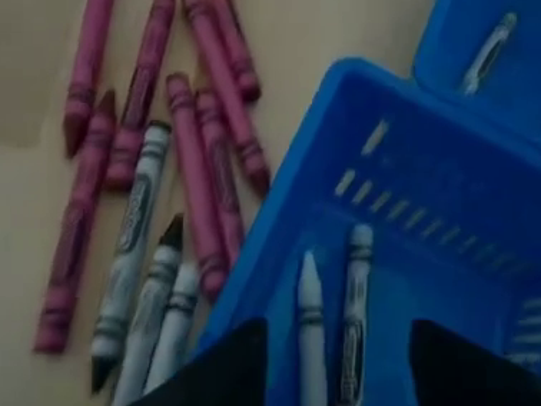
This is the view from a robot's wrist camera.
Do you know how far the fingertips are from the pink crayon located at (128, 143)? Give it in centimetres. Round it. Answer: approximately 10 cm
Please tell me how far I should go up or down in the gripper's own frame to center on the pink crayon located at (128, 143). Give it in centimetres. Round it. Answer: 4 cm up
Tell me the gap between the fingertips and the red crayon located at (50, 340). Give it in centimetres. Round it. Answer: approximately 9 cm
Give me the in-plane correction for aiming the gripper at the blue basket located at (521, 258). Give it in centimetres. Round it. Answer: 7 cm to the right, 0 cm up
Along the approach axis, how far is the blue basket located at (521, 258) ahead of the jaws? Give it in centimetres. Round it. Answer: approximately 6 cm
